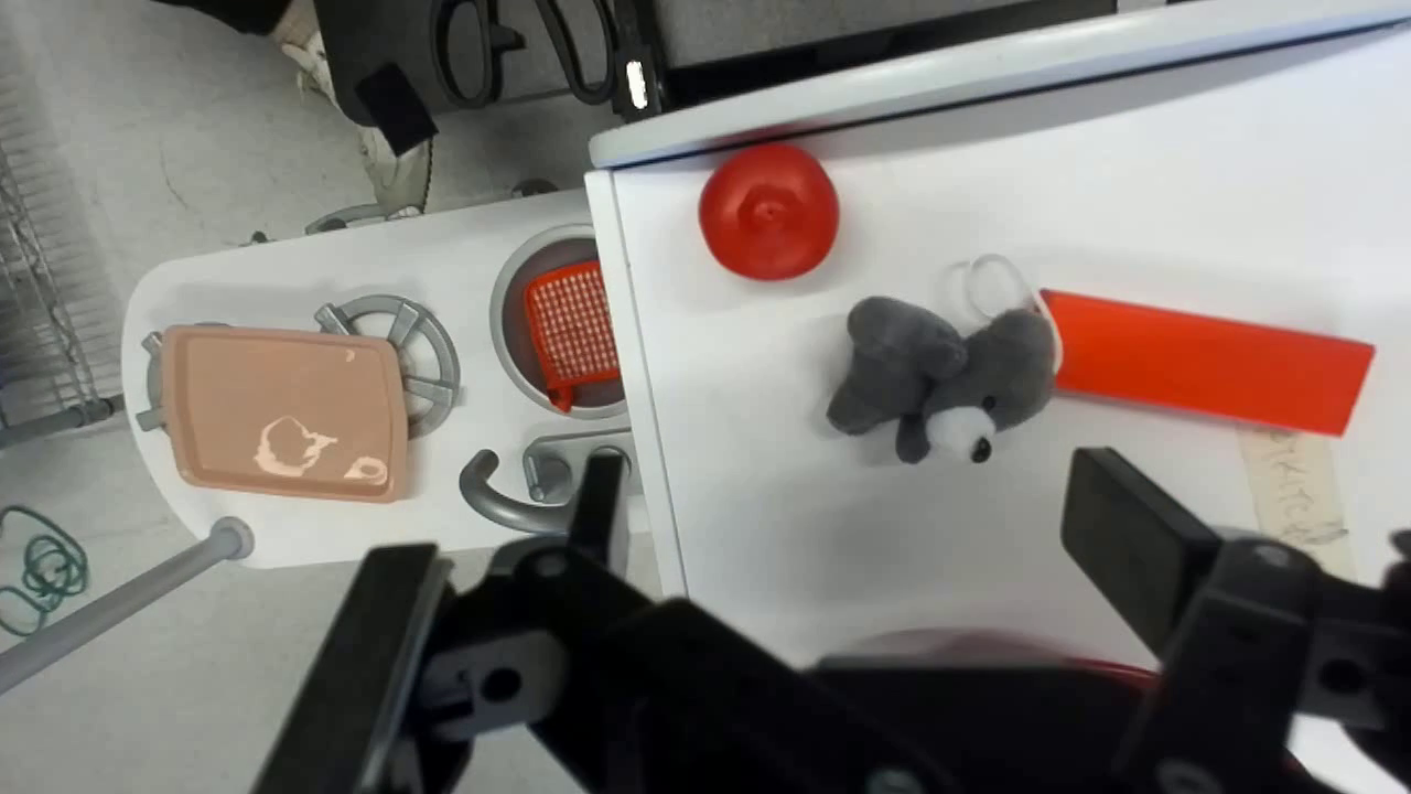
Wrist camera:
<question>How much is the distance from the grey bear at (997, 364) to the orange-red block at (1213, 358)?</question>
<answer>The real-world distance between the grey bear and the orange-red block is approximately 70 millimetres.</answer>
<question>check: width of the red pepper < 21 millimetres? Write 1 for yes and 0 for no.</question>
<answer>0</answer>
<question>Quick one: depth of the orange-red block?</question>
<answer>From the lens, the orange-red block is about 240 millimetres away.</answer>
